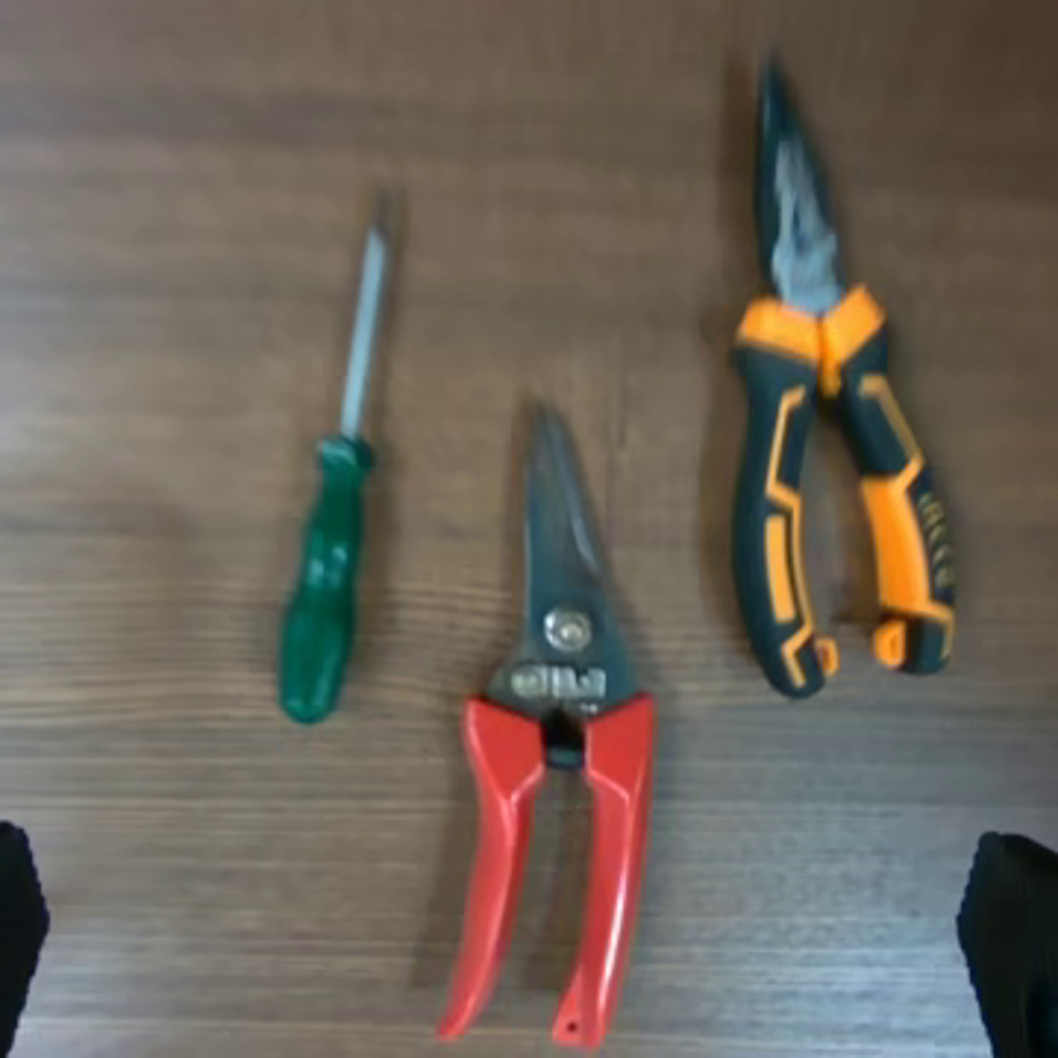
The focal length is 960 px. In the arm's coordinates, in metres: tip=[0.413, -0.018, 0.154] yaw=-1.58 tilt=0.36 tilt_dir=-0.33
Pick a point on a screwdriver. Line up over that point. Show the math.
Screwdriver: pixel (318, 621)
Going straight down, the gripper lands at: (433, 604)
Error right in the image ≈ -0.029 m
Error up in the image ≈ -0.001 m
Image right, in the arm's axes = (cos(yaw), sin(yaw)) = (cos(-1.58), sin(-1.58)) = (-0.009, -1.000)
Image up, in the arm's axes = (-sin(yaw), cos(yaw)) = (1.000, -0.009)
Move = error right * image right + error up * image up = -0.029 * (-0.009, -1.000) + (-0.001) * (1.000, -0.009) = (-0.001, 0.029) m
New position = tip + move = (0.413, -0.018) + (-0.001, 0.029) = (0.412, 0.011) m
Distance to move = sqrt((-0.001)^2 + 0.029^2) = 0.029 m
Lined up before moving (within 0.02 m)? 0.029 >= 0.02, so no
